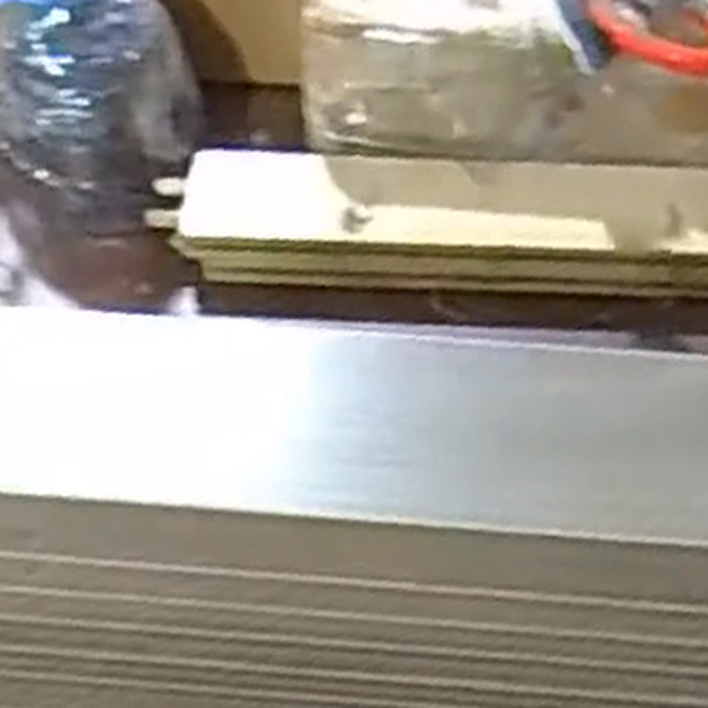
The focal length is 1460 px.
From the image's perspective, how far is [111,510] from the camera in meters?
0.385

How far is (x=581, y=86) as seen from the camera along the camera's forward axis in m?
0.658

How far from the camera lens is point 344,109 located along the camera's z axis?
0.673m

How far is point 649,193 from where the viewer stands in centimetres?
66.2

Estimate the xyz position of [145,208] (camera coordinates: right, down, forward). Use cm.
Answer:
(-9.7, -6.8, 68.6)

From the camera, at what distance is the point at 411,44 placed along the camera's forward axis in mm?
651

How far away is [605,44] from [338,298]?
0.166 meters

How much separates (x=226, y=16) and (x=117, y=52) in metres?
0.078

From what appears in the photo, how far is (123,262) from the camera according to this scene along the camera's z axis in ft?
2.239

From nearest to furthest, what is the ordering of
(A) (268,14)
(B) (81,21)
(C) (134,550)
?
(C) (134,550)
(B) (81,21)
(A) (268,14)

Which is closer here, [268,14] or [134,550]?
[134,550]

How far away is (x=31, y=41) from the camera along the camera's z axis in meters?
0.651

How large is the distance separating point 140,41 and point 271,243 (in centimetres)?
10.9

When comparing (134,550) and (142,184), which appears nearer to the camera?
(134,550)

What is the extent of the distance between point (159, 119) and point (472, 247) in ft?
0.513

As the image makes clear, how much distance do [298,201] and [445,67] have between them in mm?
90

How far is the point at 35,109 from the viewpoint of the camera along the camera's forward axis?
66.2 centimetres

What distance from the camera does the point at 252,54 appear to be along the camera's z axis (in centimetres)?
73.2

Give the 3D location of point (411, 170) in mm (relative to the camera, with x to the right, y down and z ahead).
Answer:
(27, -85, 676)

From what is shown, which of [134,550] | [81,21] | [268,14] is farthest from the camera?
[268,14]

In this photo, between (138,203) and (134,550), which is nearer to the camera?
(134,550)

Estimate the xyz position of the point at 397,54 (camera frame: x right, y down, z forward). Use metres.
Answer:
(0.020, -0.135, 0.654)

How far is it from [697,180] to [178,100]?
0.794 feet
